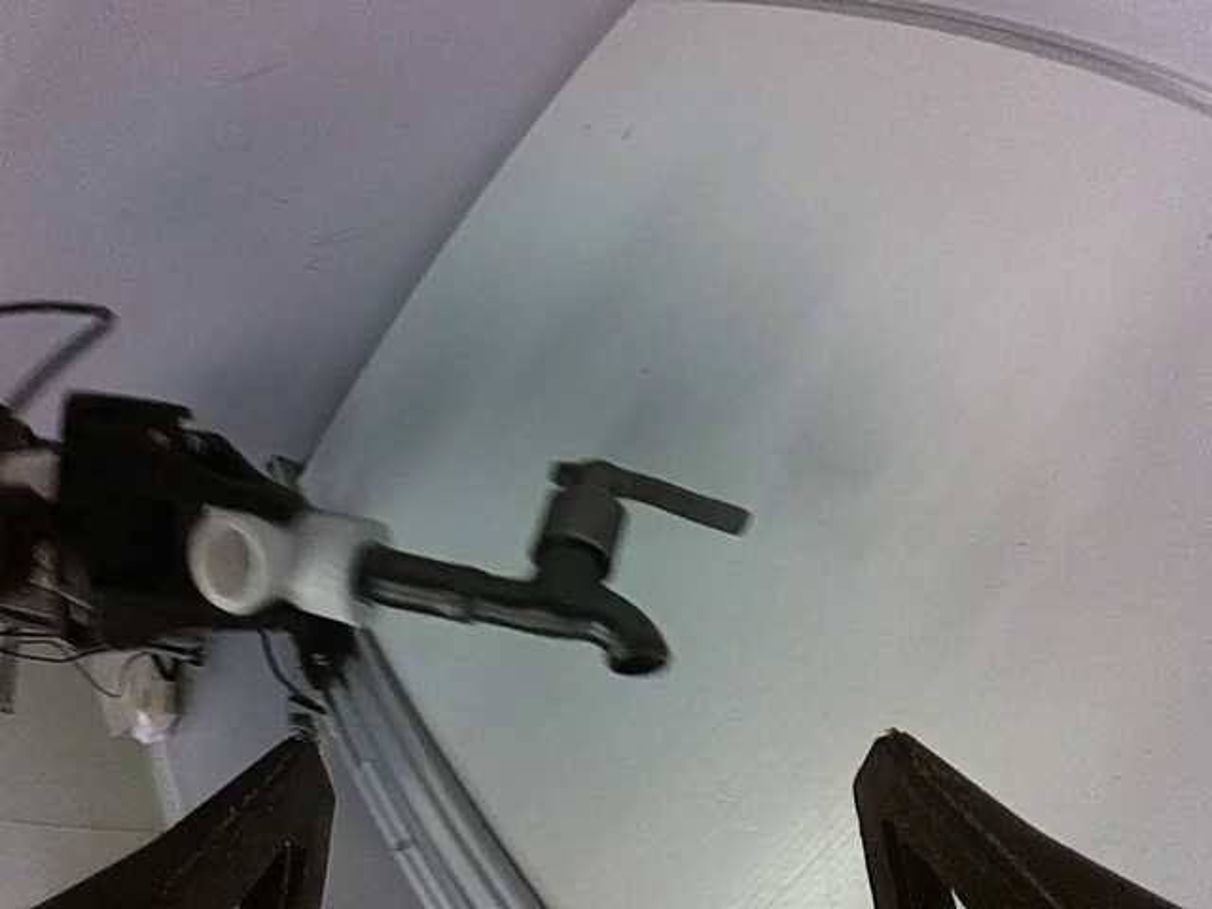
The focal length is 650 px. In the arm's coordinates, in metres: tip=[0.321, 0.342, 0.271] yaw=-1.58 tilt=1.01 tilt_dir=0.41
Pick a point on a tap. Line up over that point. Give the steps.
Tap: at (591, 569)
Going straight down, the gripper lands at: (879, 728)
Offset right in the picture ≈ -0.051 m
Offset up in the picture ≈ 0.058 m
Picture right, in the arm's axes = (cos(yaw), sin(yaw)) = (cos(-1.58), sin(-1.58)) = (-0.009, -1.000)
Picture up, in the arm's axes = (-sin(yaw), cos(yaw)) = (1.000, -0.009)
Move = offset right × picture right + offset up × picture up = -0.051 × (-0.009, -1.000) + 0.058 × (1.000, -0.009) = (0.058, 0.050) m
New position = tip + move = (0.321, 0.342) + (0.058, 0.050) = (0.379, 0.392) m
Length of the move = √(0.058² + 0.050²) = 0.077 m
Lined up to begin with (within 0.02 m)? 0.077 ≥ 0.02, so no
